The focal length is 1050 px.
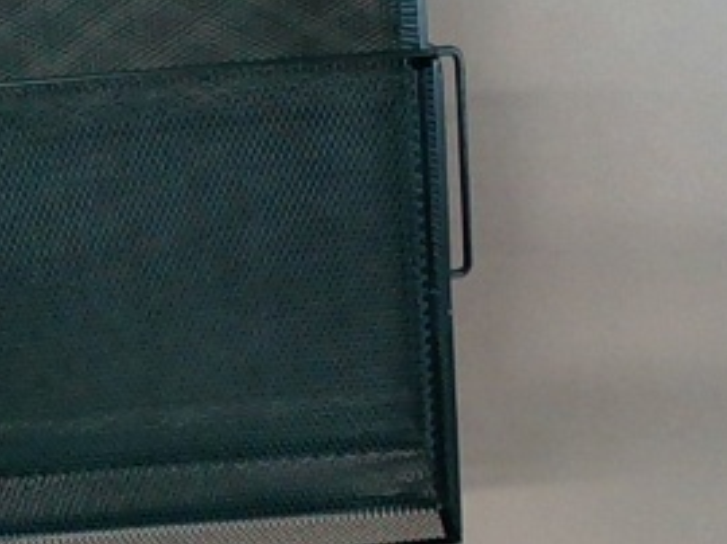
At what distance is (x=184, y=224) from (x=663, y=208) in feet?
0.824

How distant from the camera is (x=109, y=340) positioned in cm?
53.4

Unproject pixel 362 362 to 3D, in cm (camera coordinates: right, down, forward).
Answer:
(-0.1, 4.7, 54.3)

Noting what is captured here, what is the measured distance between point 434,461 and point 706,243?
207 mm

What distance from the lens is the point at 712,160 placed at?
55.5 cm

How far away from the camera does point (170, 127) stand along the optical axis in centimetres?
50.4

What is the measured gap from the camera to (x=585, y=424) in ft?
1.923

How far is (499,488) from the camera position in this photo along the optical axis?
59.2 cm

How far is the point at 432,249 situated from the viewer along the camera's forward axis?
422 mm

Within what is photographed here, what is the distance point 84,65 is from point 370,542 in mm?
272

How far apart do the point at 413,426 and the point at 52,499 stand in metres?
0.181

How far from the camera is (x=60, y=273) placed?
1.712 feet

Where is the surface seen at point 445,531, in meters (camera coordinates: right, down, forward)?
(0.033, 0.108, 0.438)

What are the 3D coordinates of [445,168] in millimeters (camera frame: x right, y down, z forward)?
(32, -41, 415)

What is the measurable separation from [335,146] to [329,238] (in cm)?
4.6

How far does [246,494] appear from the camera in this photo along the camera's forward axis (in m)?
0.472

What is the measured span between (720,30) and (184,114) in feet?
0.901

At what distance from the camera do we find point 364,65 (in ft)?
1.325
